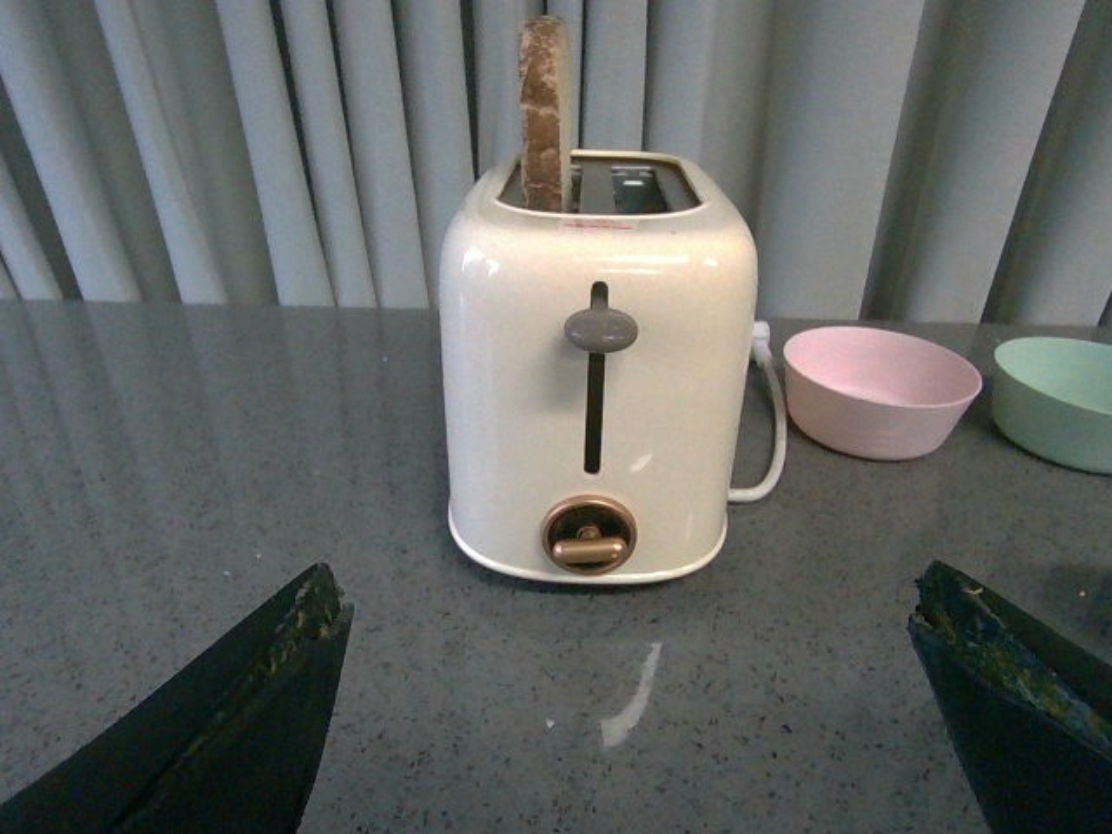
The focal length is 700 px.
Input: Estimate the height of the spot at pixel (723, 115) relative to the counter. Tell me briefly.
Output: It's 6.7 inches up.
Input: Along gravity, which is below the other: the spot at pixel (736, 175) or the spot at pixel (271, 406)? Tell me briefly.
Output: The spot at pixel (271, 406) is lower.
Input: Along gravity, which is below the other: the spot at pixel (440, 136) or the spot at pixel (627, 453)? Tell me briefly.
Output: The spot at pixel (627, 453) is lower.
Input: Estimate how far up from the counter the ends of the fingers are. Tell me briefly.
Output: The tips are 6.1 inches up.
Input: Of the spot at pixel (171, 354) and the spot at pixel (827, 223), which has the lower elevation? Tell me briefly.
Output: The spot at pixel (171, 354) is lower.
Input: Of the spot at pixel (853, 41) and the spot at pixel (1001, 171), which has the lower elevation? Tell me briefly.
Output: It's the spot at pixel (1001, 171).
